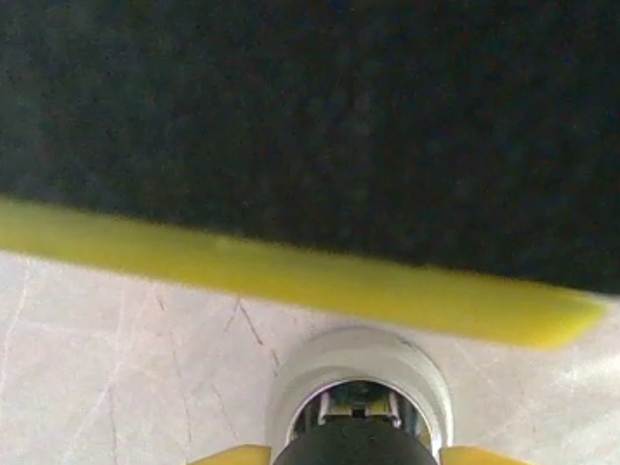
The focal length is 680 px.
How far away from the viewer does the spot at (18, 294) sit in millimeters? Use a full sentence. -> From where the picture was taken, the spot at (18, 294) is about 157mm away.
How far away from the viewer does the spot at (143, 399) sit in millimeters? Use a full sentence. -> From where the picture was taken, the spot at (143, 399) is about 153mm away.
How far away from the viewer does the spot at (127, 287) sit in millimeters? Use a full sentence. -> From where the picture was taken, the spot at (127, 287) is about 150mm away.
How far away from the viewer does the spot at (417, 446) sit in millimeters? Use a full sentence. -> From where the picture was taken, the spot at (417, 446) is about 90mm away.
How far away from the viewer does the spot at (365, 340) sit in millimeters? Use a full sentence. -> From where the picture was taken, the spot at (365, 340) is about 134mm away.
